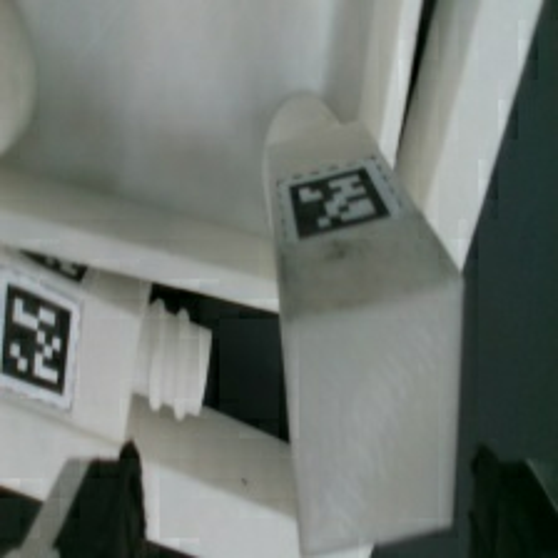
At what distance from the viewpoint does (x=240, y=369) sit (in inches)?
6.94

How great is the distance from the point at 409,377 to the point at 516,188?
0.450 ft

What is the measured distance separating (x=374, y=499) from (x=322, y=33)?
0.107 metres

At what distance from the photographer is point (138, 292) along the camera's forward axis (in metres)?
0.145

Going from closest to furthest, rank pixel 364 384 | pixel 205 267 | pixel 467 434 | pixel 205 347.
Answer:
pixel 364 384
pixel 205 267
pixel 205 347
pixel 467 434

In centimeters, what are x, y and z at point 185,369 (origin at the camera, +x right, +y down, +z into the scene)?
(-3.8, 2.1, 15.3)

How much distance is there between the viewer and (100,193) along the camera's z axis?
5.86 inches

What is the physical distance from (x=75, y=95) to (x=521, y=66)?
0.513 ft

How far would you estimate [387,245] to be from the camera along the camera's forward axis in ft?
0.257

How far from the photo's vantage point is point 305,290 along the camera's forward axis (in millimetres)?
73

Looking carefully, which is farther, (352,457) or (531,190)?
(531,190)

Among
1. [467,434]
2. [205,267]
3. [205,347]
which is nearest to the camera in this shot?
[205,267]

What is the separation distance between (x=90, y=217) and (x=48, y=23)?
4.3cm

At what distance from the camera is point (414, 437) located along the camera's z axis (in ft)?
0.241

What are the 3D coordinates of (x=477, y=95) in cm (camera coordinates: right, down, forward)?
(6.6, -3.4, 13.4)

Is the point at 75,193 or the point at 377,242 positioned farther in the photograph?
the point at 75,193

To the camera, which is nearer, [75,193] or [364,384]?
[364,384]

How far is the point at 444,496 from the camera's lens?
3.03 inches

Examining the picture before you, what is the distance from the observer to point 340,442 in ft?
0.237

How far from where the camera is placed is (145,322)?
5.86 inches

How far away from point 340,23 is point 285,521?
114 mm

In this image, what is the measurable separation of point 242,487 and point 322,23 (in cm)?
10.7

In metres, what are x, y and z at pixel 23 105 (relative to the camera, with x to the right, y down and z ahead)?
(-0.090, -0.033, 0.137)
